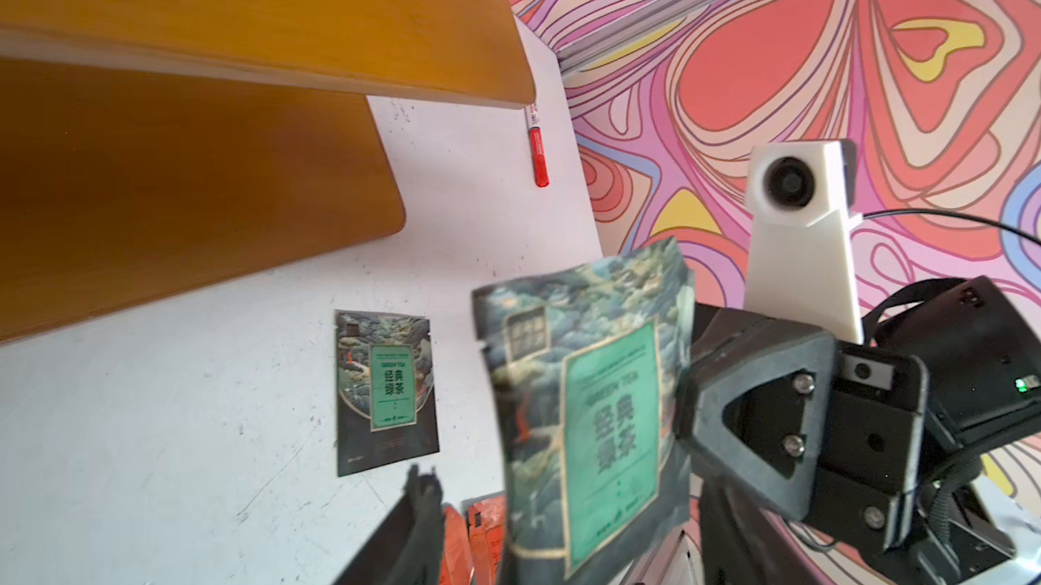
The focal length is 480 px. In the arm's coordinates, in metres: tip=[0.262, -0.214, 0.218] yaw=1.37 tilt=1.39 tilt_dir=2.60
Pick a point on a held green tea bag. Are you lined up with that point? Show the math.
Held green tea bag: at (595, 426)
Going straight down, the gripper lands at: (543, 506)
Gap right in the picture ≈ 0.005 m
Gap up in the picture ≈ 0.015 m
Picture right, in the arm's axes = (cos(yaw), sin(yaw)) = (cos(1.37), sin(1.37)) = (0.199, 0.980)
Picture up, in the arm's axes = (-sin(yaw), cos(yaw)) = (-0.980, 0.199)
Move = gap right × picture right + gap up × picture up = 0.005 × (0.199, 0.980) + 0.015 × (-0.980, 0.199) = (-0.014, 0.008) m
New position = tip + move = (0.262, -0.214) + (-0.014, 0.008) = (0.248, -0.206) m
Distance to move = √((-0.014)² + 0.008²) = 0.016 m
Lined up (within 0.02 m)? 0.016 < 0.02, so yes
